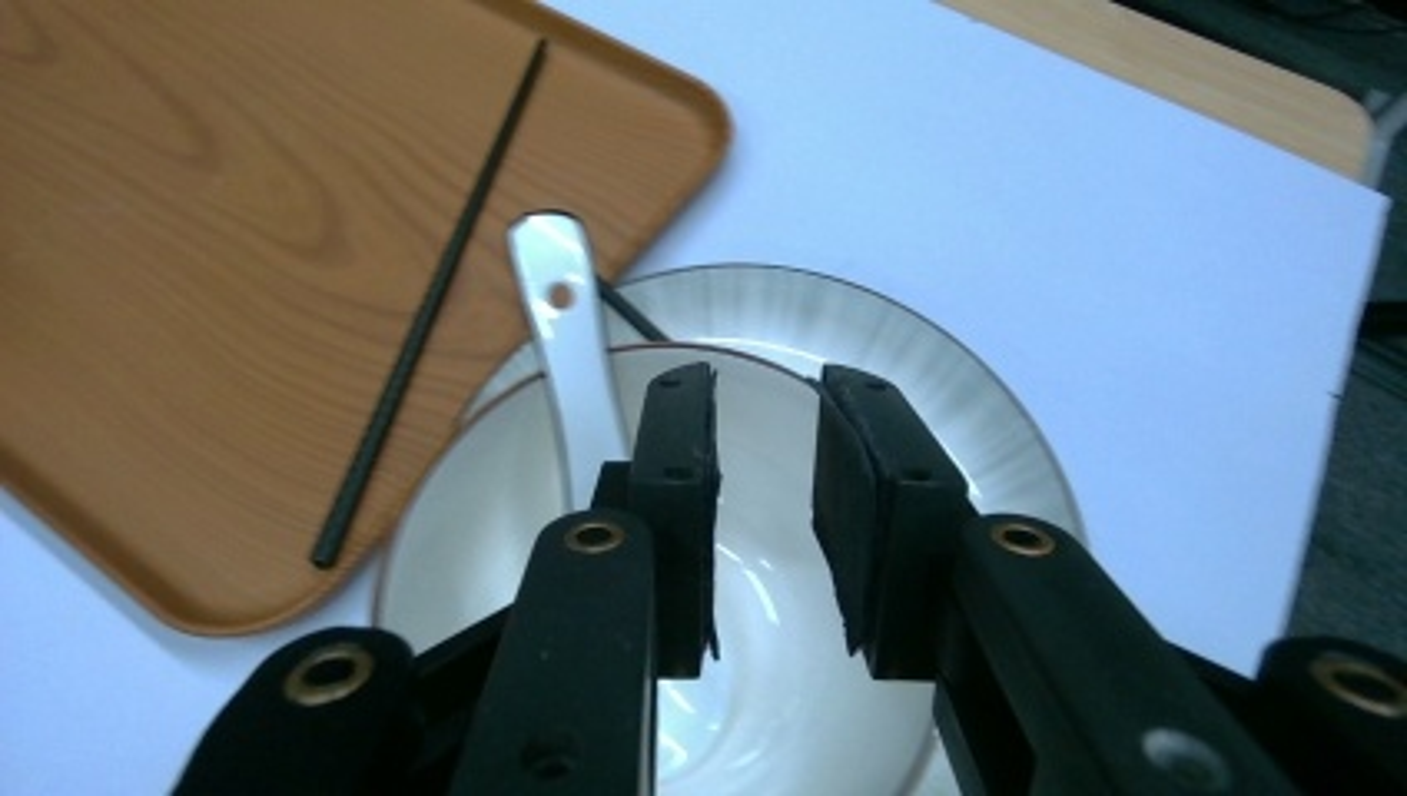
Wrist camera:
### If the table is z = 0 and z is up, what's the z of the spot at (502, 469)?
Roughly 6.4cm.

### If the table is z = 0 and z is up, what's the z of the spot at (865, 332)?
Roughly 2.3cm.

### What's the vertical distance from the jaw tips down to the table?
Roughly 11.6cm.

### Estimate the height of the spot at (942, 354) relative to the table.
Roughly 2.8cm.

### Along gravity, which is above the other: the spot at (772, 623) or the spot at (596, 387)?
The spot at (596, 387).

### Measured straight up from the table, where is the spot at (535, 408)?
Roughly 7.1cm.

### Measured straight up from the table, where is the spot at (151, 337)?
Roughly 0.0cm.

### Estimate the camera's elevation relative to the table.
Roughly 21.8cm.

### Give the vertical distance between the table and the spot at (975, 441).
Roughly 2.1cm.

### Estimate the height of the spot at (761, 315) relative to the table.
Roughly 2.0cm.

